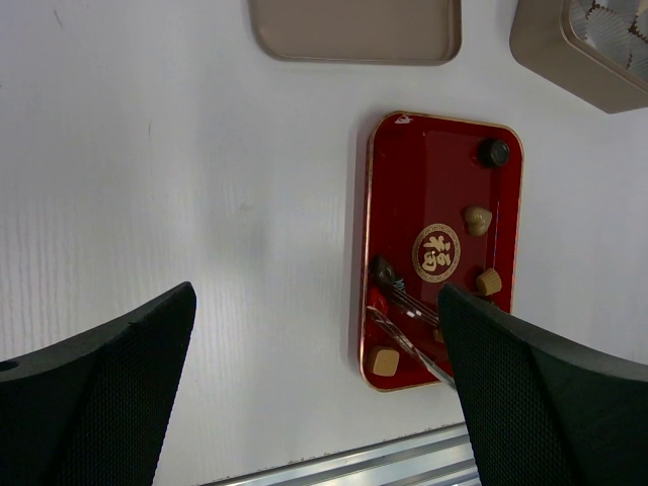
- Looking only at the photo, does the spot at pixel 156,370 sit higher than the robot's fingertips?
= no
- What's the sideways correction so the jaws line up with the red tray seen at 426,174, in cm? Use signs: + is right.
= 9.7
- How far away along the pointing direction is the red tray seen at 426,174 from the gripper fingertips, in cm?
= 19.7
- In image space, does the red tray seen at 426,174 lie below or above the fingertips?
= above
